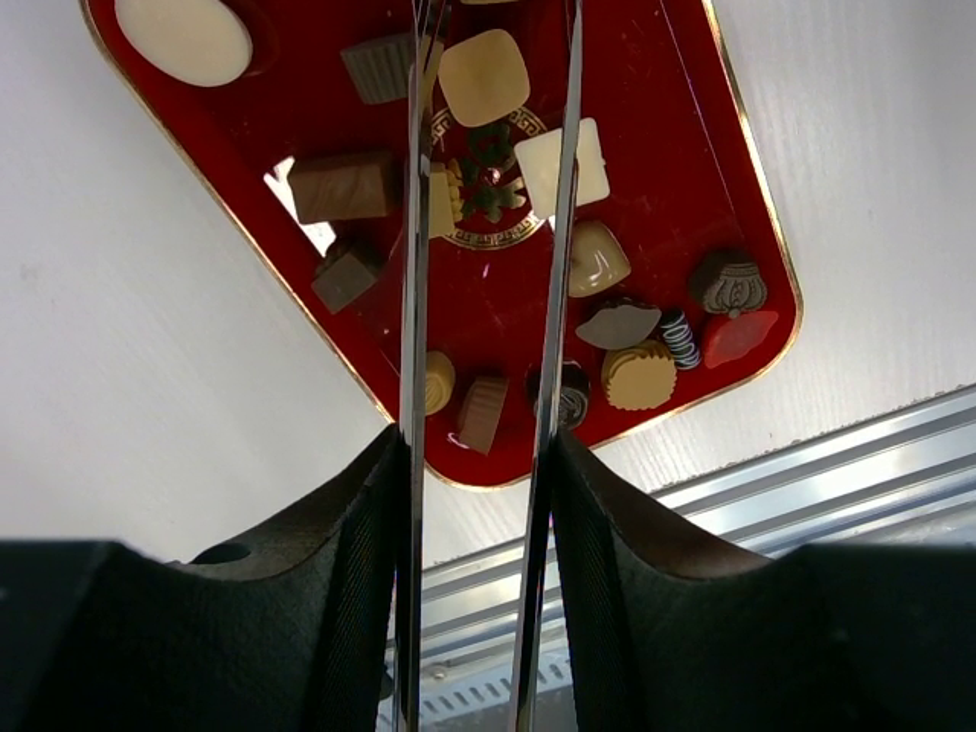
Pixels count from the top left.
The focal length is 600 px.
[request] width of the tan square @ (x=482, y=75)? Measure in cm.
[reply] Somewhere near 2.7 centimetres.
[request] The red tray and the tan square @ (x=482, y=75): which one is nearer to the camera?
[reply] It's the tan square.
